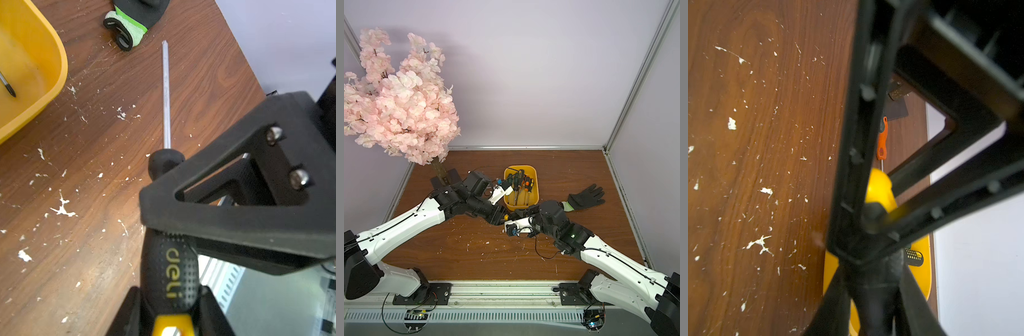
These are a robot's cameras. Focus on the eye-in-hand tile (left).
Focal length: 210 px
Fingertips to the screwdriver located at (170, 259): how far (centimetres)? 2.2cm
